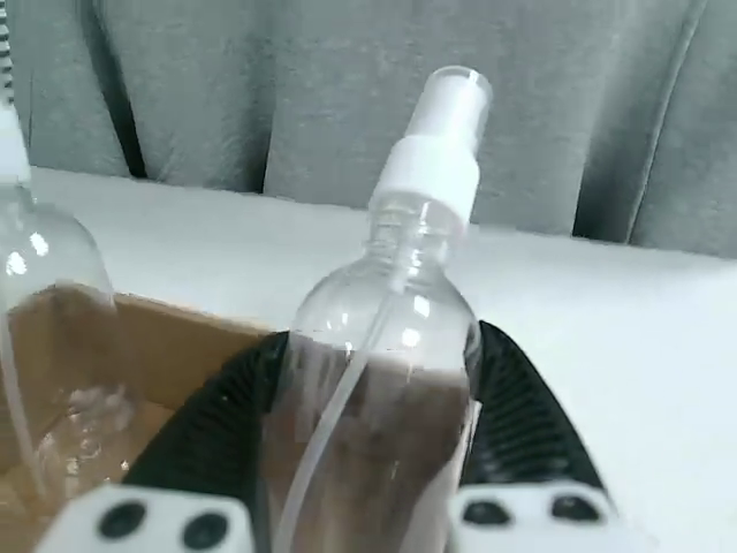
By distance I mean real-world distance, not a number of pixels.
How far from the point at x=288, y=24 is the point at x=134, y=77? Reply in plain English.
Close to 13 centimeters.
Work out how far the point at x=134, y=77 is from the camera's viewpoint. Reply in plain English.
Roughly 38 centimeters from the viewpoint.
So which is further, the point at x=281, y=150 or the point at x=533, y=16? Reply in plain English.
The point at x=281, y=150 is further.
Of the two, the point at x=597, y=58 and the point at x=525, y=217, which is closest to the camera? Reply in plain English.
The point at x=597, y=58 is nearer the lens.
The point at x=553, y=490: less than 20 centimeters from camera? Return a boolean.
true
